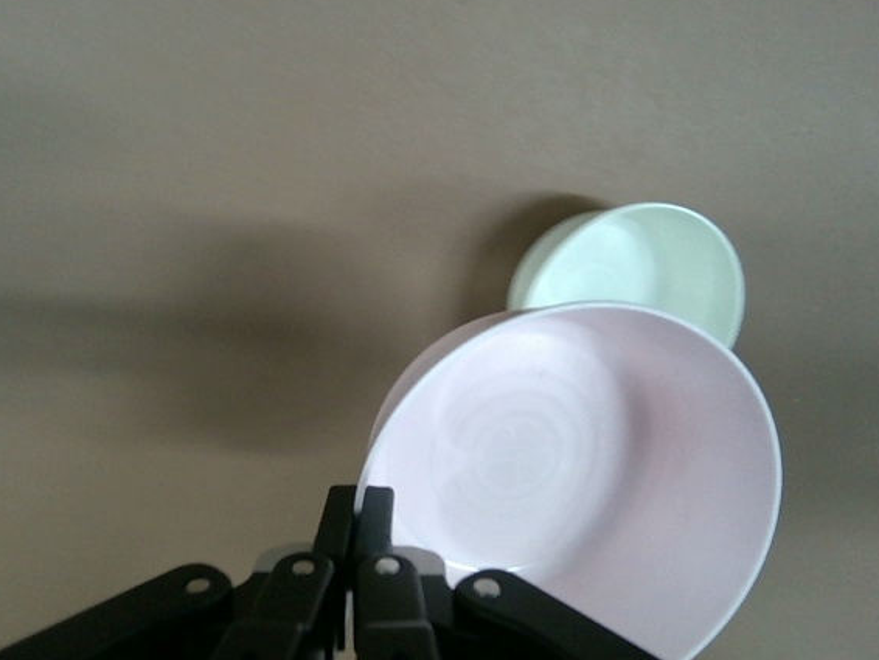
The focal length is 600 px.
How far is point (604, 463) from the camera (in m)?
0.199
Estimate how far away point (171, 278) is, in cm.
28.4
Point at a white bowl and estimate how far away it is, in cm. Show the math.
Pixel: (660, 257)
Opposite edges: (534, 246), (743, 282)
Size in pixels = √((743 - 534)² + (282 - 246)²) = 212 px
Real size ≈ 11.1 cm
Depth = focal length · real size / size in pixels = 600 · 11.1 / 212 = 31.4 cm
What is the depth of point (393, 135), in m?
0.282
